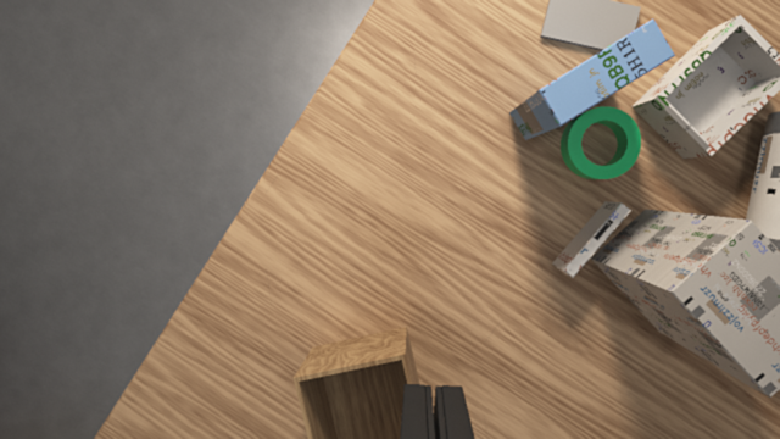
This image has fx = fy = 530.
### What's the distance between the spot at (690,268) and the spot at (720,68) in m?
0.187

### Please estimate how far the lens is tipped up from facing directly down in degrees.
5

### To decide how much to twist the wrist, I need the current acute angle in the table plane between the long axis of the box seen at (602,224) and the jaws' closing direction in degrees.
53

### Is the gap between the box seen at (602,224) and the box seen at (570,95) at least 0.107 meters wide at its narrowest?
No

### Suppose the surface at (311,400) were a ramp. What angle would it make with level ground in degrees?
90

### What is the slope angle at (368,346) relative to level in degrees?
90

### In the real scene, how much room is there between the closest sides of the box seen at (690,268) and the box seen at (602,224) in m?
0.011

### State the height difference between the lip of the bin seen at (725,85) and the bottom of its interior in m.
0.032

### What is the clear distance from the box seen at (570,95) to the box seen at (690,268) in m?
0.090

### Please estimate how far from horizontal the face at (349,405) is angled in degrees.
0

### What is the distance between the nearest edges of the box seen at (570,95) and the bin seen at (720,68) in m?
0.021

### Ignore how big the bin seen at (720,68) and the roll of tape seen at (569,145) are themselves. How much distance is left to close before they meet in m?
0.012

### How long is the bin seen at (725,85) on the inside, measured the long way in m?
0.066

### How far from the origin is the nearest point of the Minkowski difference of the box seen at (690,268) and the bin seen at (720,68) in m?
0.046

